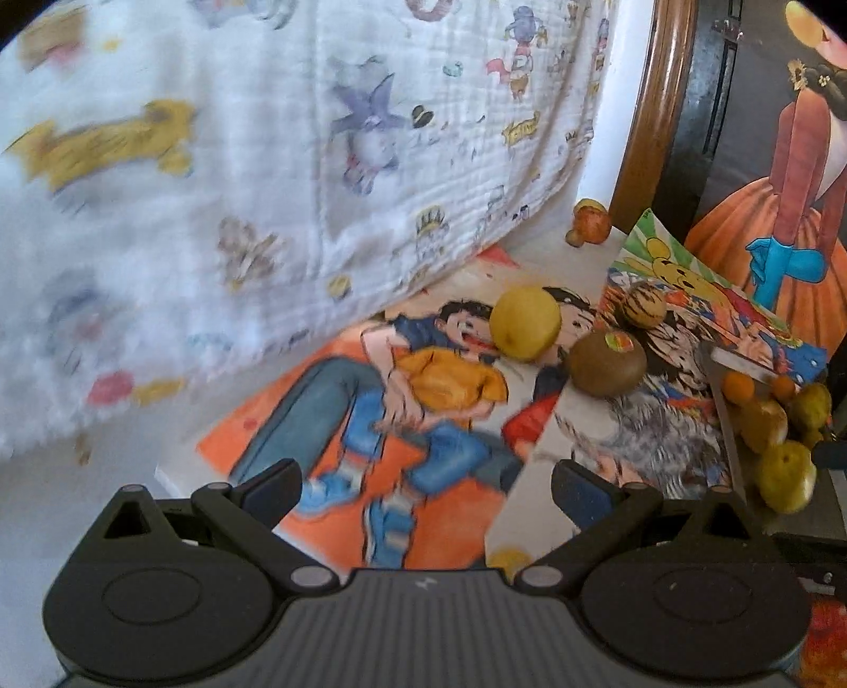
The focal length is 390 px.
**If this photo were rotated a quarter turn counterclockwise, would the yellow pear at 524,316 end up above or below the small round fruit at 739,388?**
below

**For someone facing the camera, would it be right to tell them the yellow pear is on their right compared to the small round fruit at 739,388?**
yes

